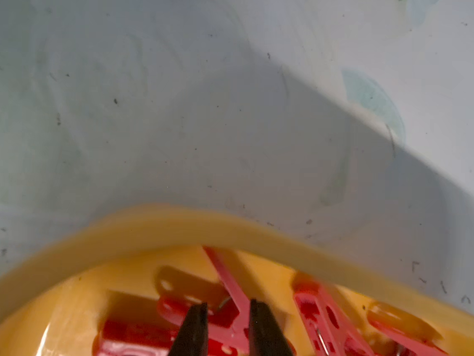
1. Assuming the fingertips can cover 54 mm in a straight line, is the shallow yellow-orange plastic tray located at 22,333 close enough for them to reach?
No
2. In the wrist camera image, does the shallow yellow-orange plastic tray located at 22,333 need to be moved right or left to be at the red clothespin located at 227,319?
Right
3. In which vertical direction, as seen in the image, should the gripper move to get farther from the red clothespin located at 227,319?
Up
